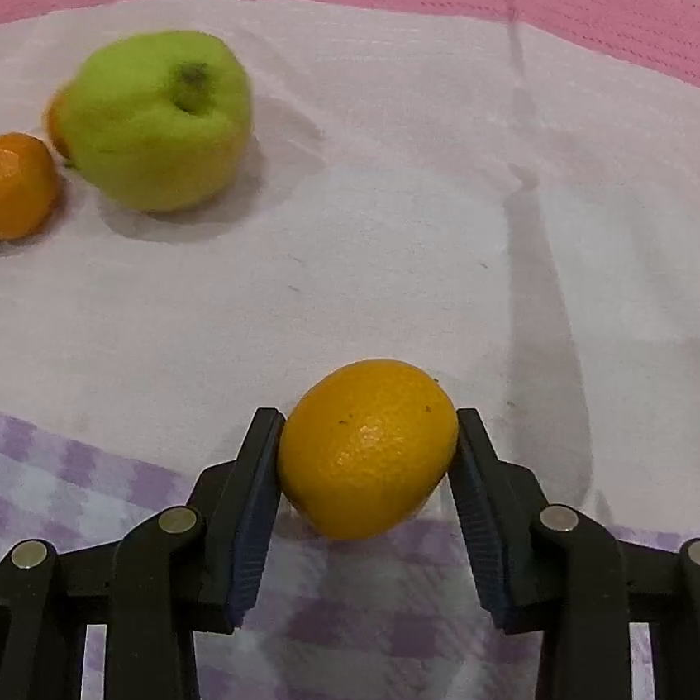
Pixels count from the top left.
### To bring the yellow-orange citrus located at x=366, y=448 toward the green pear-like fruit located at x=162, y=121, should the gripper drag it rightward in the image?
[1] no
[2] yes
1

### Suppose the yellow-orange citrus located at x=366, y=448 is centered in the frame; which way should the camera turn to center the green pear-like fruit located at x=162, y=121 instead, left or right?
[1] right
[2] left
2

